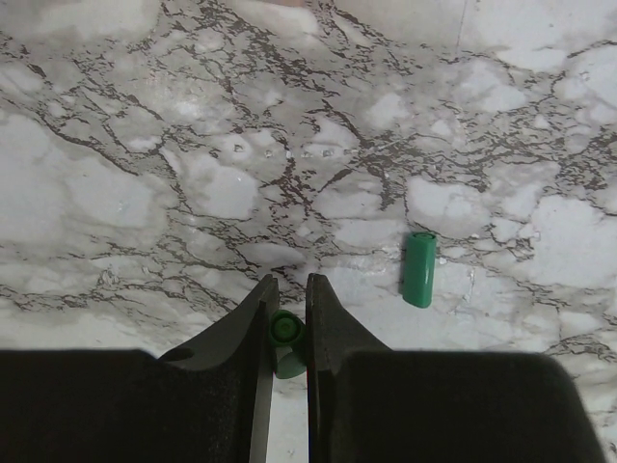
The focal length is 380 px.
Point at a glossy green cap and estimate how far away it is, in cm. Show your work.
Pixel: (420, 253)
Opposite edges: (415, 305), (422, 232)
Size in the image = √((422 - 415)² + (305 - 232)²) = 73 px
True size ≈ 3.1 cm
Depth = focal length · true size / size in the image = 380 · 3.1 / 73 = 16.1 cm
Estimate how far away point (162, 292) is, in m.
0.160
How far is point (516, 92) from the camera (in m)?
0.146
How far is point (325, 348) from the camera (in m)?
0.077
